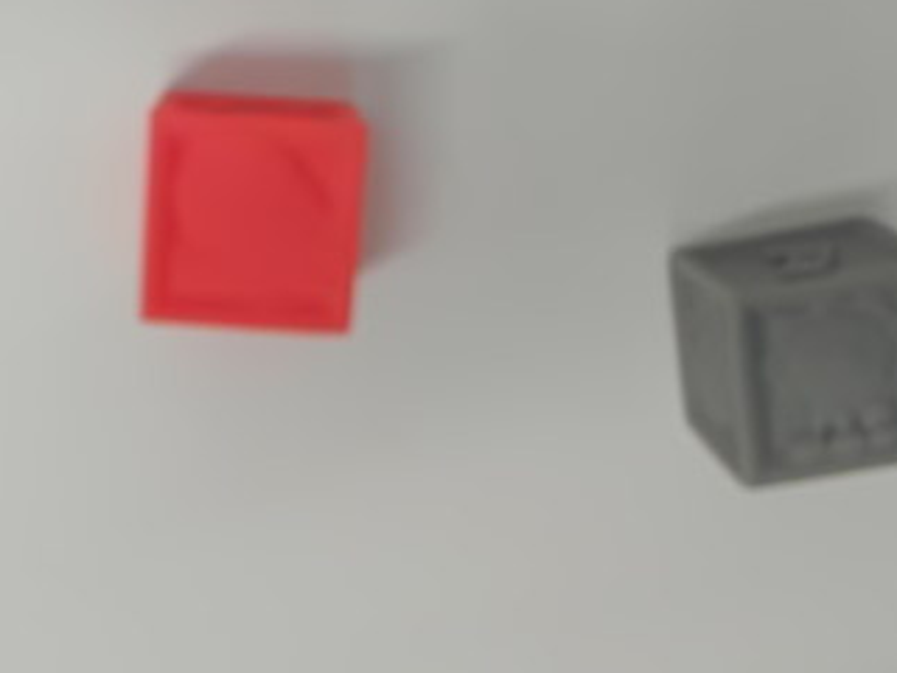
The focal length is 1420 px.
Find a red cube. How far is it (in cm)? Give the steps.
Position in the image: (256, 178)
Edges: (149, 205), (359, 219)
Apparent span = √((359 - 149)² + (219 - 205)²) = 210 px
True span ≈ 5.3 cm
Depth = focal length · true span / apparent span = 1420 · 5.3 / 210 = 35.8 cm
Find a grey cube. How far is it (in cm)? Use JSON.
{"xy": [817, 332], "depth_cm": 36.4}
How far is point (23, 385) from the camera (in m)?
0.424
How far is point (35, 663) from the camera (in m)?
0.450
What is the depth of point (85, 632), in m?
0.447
